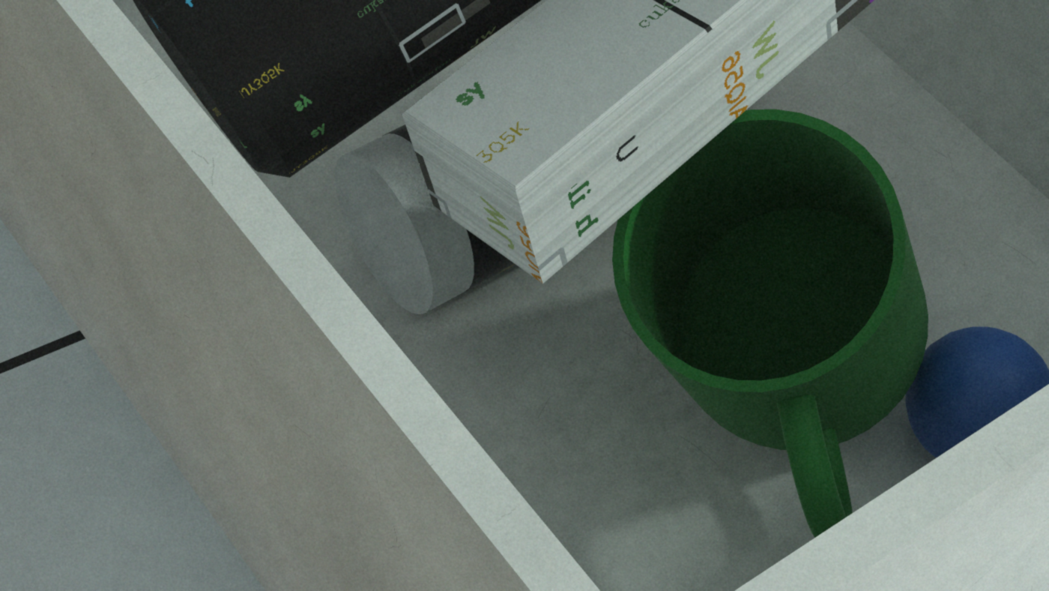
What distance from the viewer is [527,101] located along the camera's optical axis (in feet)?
1.537

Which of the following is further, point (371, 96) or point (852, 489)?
point (852, 489)

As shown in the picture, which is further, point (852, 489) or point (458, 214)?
point (852, 489)

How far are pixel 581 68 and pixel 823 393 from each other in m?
0.106

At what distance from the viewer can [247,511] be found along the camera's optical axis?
1.674 feet

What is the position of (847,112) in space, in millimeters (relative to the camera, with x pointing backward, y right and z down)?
(-656, 111, -63)

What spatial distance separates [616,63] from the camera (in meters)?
0.471

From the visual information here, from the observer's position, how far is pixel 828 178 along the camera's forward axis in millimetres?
535

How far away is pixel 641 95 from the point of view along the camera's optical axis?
46.6 centimetres

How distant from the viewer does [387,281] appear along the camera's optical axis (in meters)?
0.593

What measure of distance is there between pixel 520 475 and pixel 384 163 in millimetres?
100

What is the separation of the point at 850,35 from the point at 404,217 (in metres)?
0.206

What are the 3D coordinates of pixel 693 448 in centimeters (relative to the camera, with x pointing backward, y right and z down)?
(-56.9, 5.0, 4.5)

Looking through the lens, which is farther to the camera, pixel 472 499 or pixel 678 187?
pixel 678 187

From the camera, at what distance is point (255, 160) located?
48.6 centimetres

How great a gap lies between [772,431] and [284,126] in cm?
16.2

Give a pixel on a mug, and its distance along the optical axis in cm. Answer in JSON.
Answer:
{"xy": [779, 292], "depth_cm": 56.7}

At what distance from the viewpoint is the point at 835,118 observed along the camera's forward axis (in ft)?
2.143
